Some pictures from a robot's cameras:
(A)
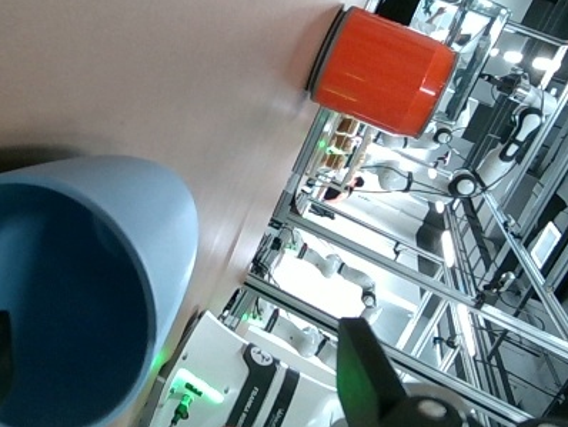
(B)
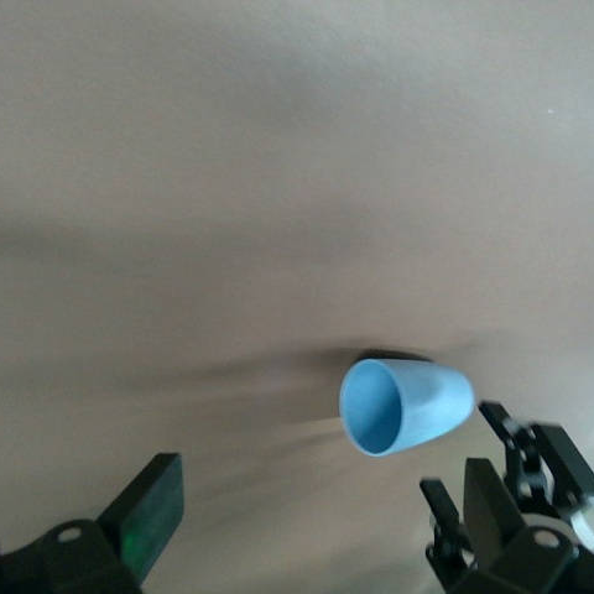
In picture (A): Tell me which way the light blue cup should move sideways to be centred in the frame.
Right

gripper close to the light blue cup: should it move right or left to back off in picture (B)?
Left

